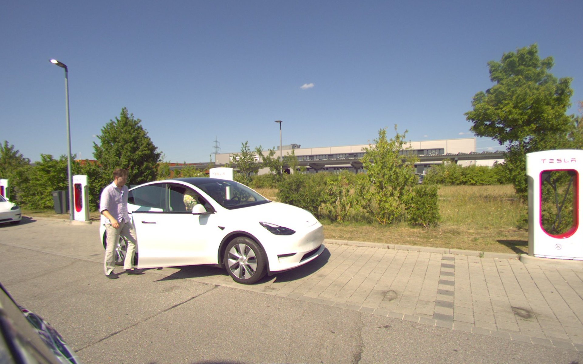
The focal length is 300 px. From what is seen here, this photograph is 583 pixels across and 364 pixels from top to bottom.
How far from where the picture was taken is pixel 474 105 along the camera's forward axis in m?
11.0

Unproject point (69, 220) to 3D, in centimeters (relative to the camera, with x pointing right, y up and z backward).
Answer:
(-908, -160, -1264)

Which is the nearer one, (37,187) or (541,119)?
(541,119)

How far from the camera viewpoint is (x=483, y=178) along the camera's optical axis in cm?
2374

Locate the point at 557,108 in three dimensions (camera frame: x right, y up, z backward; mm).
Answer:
(8696, 2256, -9725)

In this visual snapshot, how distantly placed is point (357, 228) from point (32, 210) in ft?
65.0

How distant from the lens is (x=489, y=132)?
10.3 metres

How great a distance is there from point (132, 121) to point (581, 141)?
21330 millimetres

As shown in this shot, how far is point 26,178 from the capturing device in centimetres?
1779

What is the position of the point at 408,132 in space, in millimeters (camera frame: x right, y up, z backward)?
(3055, 1193, -7640)

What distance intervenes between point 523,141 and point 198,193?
1019 cm

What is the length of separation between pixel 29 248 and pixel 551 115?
49.5ft

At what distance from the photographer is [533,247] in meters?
5.99

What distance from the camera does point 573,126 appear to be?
9798mm

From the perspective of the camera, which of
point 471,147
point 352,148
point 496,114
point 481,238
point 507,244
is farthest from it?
point 352,148

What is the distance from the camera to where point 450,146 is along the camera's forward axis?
62280 millimetres

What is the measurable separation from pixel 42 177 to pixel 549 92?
22232mm

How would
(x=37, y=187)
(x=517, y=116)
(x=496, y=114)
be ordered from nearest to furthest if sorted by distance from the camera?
1. (x=517, y=116)
2. (x=496, y=114)
3. (x=37, y=187)

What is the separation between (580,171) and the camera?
4.66 m

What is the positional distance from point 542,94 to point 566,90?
3.74 ft

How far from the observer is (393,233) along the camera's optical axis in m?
7.67

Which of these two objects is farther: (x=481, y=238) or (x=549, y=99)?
(x=549, y=99)

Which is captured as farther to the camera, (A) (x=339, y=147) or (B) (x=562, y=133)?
(A) (x=339, y=147)
